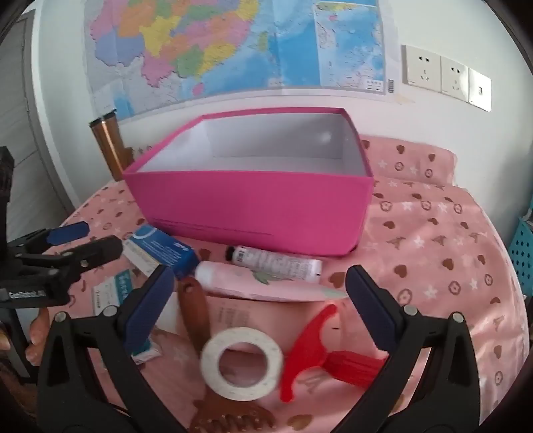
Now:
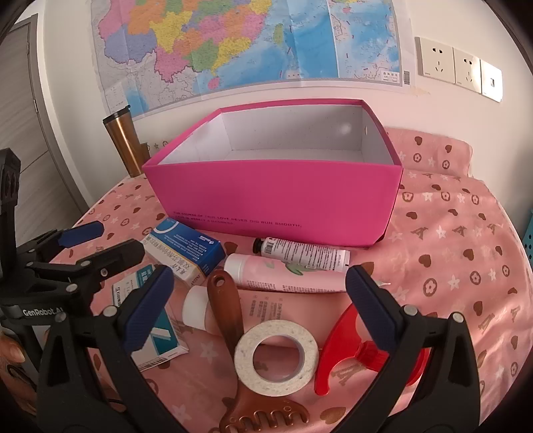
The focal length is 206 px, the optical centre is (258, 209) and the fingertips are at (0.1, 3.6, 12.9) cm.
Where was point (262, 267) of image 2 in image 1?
[232, 275]
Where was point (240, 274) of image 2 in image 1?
[210, 282]
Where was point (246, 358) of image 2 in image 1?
[211, 363]
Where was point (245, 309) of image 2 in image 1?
[213, 316]
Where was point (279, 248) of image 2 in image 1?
[250, 257]
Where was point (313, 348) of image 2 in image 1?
[277, 356]
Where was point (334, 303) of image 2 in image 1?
[301, 313]
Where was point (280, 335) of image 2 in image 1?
[244, 342]
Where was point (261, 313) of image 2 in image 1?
[228, 320]
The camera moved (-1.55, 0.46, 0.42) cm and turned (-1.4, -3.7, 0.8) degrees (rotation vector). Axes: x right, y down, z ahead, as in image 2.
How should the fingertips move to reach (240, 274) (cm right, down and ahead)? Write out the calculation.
Same point in image 1: (210, 282)
Lens distortion: too large to triangulate
Depth ≈ 18.2 cm
Right of the camera ≈ -1.7 cm
Down from the camera ≈ 6.1 cm
From the fingertips = (right, down, depth) − fingertips = (-1.7, 6.1, 18.2) − (0.1, 3.6, 12.9) = (-1.8, 2.5, 5.3) cm
Is that point where the fingertips would close? no
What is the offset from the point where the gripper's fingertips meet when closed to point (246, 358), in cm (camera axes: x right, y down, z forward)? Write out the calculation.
Same point in image 1: (211, 363)
Lens distortion: too large to triangulate
Depth ≈ 11.2 cm
Right of the camera ≈ -0.8 cm
Down from the camera ≈ 10.1 cm
From the fingertips = (right, down, depth) − fingertips = (-0.8, 10.1, 11.2) − (0.1, 3.6, 12.9) = (-0.9, 6.5, -1.7) cm
Is that point where the fingertips would close? no
